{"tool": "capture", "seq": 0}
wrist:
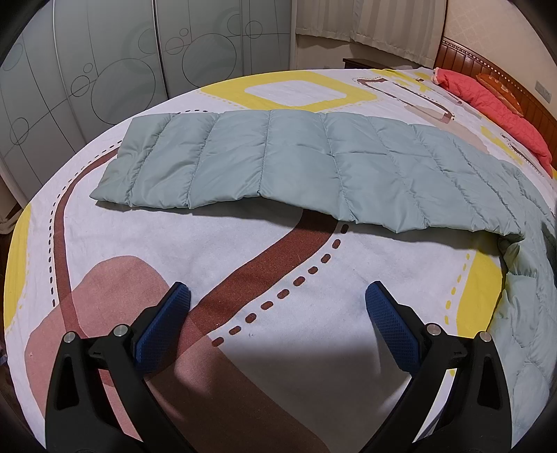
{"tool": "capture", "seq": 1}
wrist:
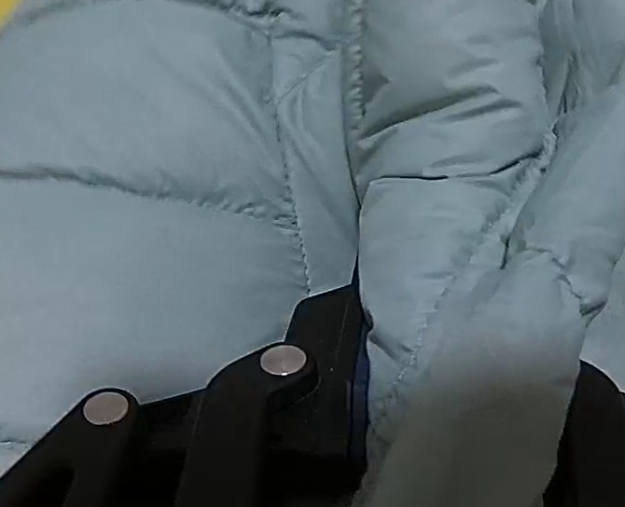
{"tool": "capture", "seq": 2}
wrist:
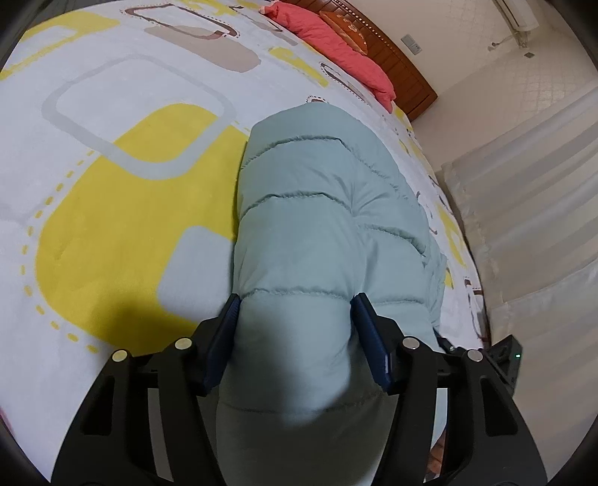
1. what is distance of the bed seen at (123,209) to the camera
11 cm
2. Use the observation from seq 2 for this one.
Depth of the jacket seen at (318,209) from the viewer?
12 cm
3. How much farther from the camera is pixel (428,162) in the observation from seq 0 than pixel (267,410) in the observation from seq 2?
8 cm
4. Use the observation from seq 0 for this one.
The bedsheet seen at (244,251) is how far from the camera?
12 cm
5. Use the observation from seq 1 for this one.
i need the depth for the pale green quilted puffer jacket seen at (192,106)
12 cm
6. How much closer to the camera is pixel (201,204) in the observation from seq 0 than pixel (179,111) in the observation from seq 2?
4 cm
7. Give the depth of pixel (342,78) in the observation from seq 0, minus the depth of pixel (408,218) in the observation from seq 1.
28 cm
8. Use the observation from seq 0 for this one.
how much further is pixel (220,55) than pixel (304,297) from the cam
120 cm
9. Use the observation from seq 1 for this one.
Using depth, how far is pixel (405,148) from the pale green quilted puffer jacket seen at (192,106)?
5 cm
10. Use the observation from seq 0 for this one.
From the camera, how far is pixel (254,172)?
13 cm
